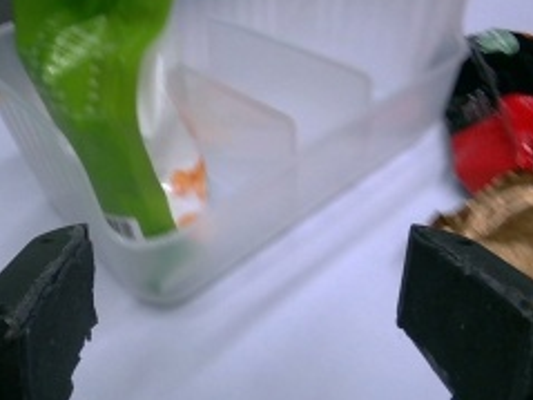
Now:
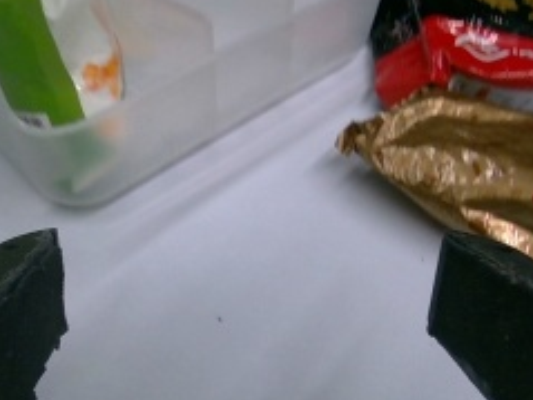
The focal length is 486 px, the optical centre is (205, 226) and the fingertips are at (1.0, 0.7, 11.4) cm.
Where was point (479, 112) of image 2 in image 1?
out of view
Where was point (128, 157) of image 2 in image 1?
[212, 254]
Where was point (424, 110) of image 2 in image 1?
[515, 200]
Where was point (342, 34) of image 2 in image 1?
[416, 117]
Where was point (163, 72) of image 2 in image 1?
[240, 161]
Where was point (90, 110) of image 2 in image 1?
[178, 214]
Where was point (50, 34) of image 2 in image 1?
[144, 150]
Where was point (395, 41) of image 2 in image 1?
[473, 117]
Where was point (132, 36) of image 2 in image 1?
[209, 126]
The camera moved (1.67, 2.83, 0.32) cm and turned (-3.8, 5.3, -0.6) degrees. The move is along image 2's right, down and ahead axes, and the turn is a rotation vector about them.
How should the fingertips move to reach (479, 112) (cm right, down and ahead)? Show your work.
Same point in image 1: out of view, so can't triangulate
Estimated depth ~ 21.4 cm
Right of the camera ~ 12.2 cm
Down from the camera ~ -5.1 cm
From the fingertips = (right, down, depth) - fingertips = (12.2, -5.1, 21.4) - (1.0, 0.7, 11.4) = (11.2, -5.8, 10.0) cm
Between the fingers? no
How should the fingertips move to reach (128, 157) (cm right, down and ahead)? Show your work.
Same point in image 1: (212, 254)
Lens distortion: small
Corrected for the turn = (212, 254) rotated by (3.8, -5.3, 0.6) degrees = (167, 222)
Shift in y = 222 - 157 = 65 px
Pixels from centre = 222 - 226 = -4 px
Depth = (focal length * move down - pixels from centre * move ahead) / shift = (486 * 2.83 - (-4) * 0.32) / 65 = (1375.38 - (-1.28)) / 65 = 1376.66 / 65 = 21.2 cm
Right of the camera = (x - centre x) * depth / focal length = (128 - 205) * 21.2 / 486 = -3.4 cm
Down from the camera = (y - centre y) * depth / focal length = (157 - 226) * 21.2 / 486 = -3.0 cm
From the fingertips = (right, down, depth) - fingertips = (-3.4, -3.0, 21.2) - (1.0, 0.7, 11.4) = (-4.4, -3.7, 9.8) cm
Between the fingers? no
